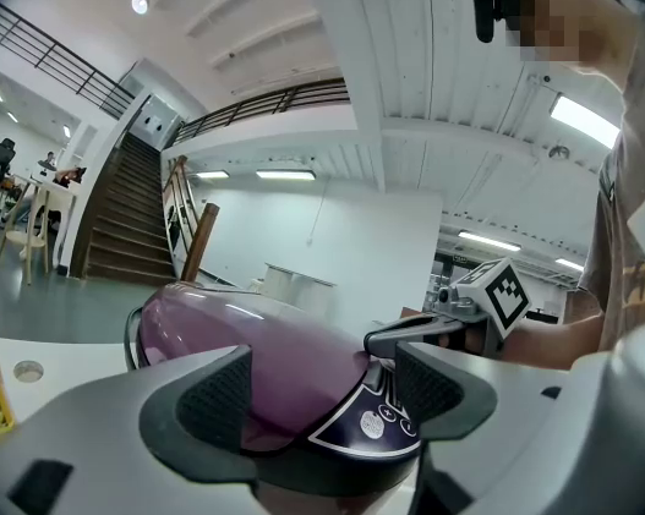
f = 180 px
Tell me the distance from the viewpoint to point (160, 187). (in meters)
2.99 meters

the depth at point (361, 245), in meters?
2.79 meters

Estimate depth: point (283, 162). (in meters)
3.09 meters

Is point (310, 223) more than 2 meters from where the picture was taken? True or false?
true

